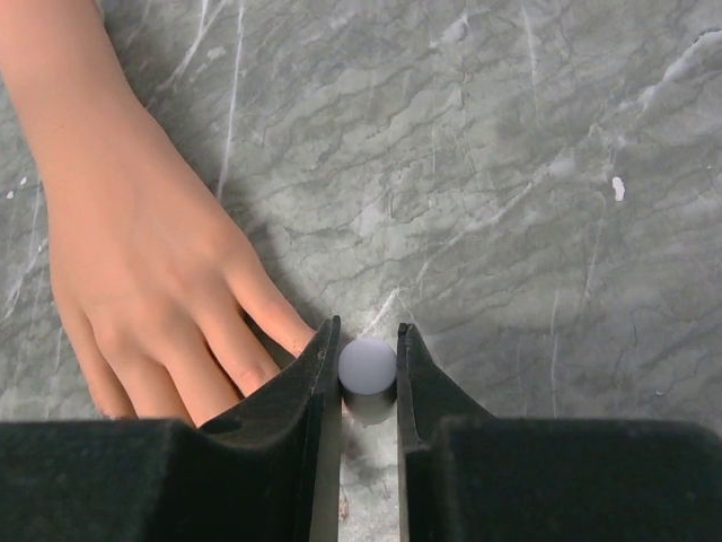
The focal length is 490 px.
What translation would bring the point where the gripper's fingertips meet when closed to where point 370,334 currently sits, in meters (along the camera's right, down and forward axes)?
(0.000, 0.006, 0.034)

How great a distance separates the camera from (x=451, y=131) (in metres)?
0.179

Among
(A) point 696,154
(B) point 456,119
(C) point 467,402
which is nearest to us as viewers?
(C) point 467,402

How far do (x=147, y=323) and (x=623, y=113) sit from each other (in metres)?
0.181

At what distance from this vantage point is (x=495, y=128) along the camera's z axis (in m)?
0.173

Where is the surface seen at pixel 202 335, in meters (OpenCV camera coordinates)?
(-0.058, 0.024, 0.183)

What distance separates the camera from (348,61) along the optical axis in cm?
19.6

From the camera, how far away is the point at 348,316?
0.614 feet

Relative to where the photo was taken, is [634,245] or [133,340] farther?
[133,340]

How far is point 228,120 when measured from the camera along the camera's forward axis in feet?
0.701

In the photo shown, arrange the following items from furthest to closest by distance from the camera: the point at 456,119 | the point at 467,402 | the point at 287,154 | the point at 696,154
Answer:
1. the point at 287,154
2. the point at 456,119
3. the point at 696,154
4. the point at 467,402

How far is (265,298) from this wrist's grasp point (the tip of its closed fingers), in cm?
5.2

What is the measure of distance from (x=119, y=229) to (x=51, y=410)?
111mm

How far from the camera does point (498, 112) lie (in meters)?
0.173

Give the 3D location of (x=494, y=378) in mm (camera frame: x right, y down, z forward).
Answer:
(46, 37, 166)

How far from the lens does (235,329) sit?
0.597 ft

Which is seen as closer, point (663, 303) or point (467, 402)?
point (467, 402)

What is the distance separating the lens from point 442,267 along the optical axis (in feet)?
0.577

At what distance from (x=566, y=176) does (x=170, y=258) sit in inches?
5.61

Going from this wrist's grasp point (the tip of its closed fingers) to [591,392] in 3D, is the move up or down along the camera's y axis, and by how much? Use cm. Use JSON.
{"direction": "down", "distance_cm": 2.2}

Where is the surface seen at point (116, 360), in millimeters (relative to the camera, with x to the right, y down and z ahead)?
(-91, 33, 187)

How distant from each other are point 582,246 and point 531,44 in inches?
2.95

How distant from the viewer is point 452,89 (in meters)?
0.180

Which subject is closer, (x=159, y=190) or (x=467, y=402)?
(x=467, y=402)

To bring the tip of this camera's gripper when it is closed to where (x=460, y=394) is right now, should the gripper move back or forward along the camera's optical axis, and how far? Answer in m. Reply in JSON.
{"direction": "back", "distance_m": 0.061}

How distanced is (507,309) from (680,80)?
0.094m

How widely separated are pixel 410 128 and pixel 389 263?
52 millimetres
